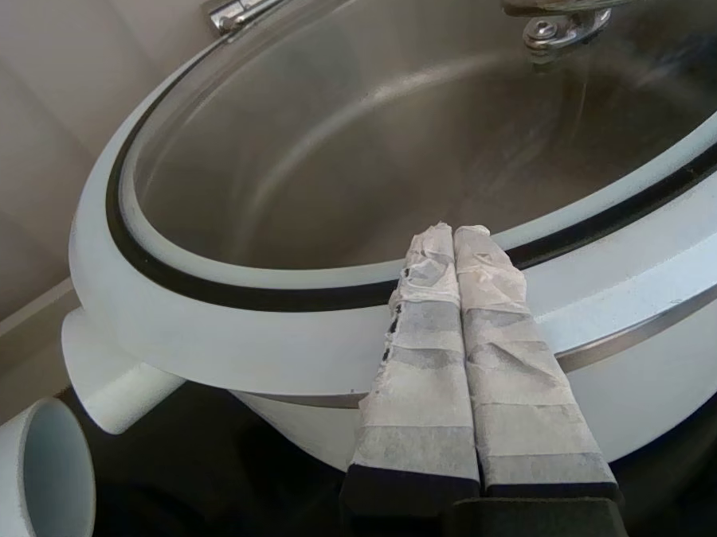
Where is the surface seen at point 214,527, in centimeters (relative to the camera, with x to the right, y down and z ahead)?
(-7.0, 12.8, 26.0)

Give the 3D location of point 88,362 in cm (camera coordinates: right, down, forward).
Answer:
(-11.2, 3.9, 22.7)

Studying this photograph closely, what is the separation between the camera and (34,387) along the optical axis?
378 mm

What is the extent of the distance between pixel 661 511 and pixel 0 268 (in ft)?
1.504

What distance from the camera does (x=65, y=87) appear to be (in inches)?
14.97

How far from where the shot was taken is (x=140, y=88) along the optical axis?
0.403 metres

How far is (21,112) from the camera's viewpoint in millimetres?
375

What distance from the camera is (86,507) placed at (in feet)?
0.738

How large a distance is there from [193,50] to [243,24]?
0.055 metres

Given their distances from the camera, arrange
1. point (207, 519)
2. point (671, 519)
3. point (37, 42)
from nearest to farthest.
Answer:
point (671, 519)
point (207, 519)
point (37, 42)

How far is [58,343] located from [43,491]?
0.217m

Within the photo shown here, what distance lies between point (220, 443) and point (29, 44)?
28.5cm

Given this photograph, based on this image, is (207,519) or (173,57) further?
(173,57)

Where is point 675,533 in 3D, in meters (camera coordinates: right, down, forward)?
(0.128, 0.107, 0.195)

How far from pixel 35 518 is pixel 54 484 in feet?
0.065

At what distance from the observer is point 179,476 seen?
285mm

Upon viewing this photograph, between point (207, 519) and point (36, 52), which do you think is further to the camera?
point (36, 52)

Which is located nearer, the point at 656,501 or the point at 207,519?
the point at 656,501

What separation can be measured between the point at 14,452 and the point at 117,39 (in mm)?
289

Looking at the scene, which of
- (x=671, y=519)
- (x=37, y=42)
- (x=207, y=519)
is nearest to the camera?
(x=671, y=519)

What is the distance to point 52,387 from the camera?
1.220 ft

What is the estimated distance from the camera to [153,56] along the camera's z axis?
39.7 centimetres

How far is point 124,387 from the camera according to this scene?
222 millimetres
